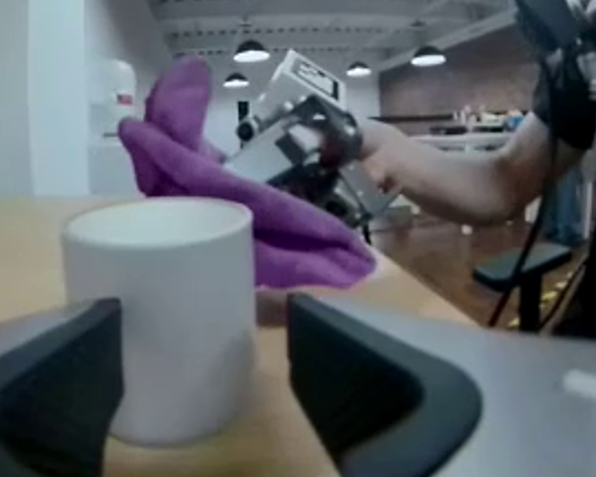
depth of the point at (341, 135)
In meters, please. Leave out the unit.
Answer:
0.257
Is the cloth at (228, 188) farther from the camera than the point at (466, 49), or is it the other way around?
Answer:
point at (466, 49)
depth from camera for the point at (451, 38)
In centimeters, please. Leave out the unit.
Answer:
454.7
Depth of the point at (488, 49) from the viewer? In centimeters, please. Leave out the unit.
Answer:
421.4
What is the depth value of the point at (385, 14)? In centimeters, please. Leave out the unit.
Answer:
396.8
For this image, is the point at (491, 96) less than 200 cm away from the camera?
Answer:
nope
